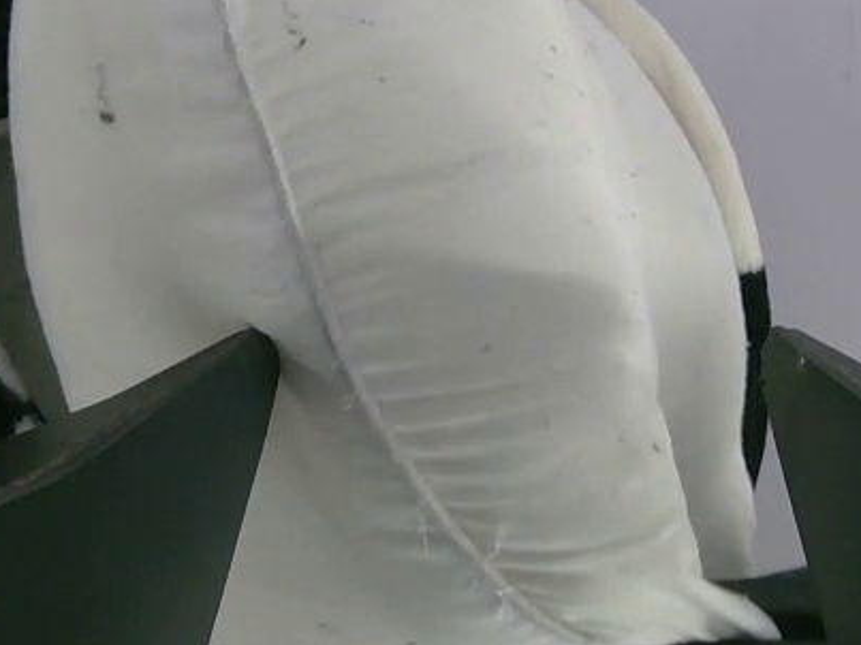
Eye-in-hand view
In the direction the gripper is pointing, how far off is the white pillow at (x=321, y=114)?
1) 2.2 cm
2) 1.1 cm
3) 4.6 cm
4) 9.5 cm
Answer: 1
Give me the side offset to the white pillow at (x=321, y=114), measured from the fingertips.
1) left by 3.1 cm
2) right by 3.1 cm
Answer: 1
